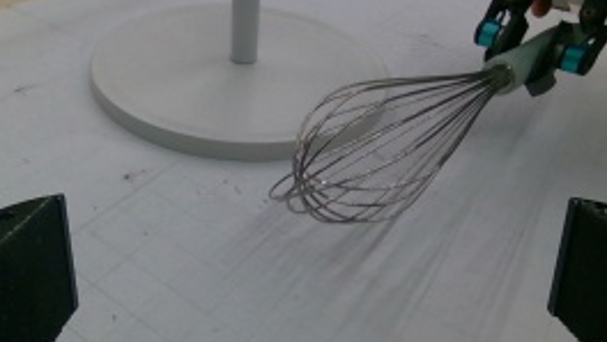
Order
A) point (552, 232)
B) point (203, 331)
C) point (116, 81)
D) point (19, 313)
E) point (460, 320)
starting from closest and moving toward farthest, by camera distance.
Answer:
point (19, 313)
point (203, 331)
point (460, 320)
point (552, 232)
point (116, 81)

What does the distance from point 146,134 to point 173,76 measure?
2.31 inches

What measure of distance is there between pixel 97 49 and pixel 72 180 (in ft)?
0.435

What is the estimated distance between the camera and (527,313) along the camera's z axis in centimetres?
22.6

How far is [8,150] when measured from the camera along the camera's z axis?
10.32 inches

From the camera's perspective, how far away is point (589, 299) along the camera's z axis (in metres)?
0.091

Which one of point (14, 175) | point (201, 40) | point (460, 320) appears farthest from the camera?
point (201, 40)

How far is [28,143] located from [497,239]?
0.258m

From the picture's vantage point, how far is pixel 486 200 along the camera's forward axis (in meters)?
0.286

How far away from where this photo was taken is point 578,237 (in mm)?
95

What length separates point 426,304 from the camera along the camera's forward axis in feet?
0.725

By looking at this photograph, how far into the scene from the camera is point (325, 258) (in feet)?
0.769

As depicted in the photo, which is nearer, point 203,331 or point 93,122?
point 203,331

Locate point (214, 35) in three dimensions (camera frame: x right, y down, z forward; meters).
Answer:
(-0.069, -0.105, 0.386)

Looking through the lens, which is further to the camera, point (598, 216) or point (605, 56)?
point (605, 56)

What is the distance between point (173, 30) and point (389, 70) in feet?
0.561

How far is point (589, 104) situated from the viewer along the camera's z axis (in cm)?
40.0

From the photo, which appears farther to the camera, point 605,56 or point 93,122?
point 605,56

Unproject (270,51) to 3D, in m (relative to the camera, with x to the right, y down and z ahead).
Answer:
(-0.026, -0.089, 0.376)

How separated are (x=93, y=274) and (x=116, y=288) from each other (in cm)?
1.3

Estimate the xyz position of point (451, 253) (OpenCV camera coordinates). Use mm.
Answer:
(72, 41, 249)

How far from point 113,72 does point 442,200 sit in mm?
221

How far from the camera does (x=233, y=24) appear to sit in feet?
1.114
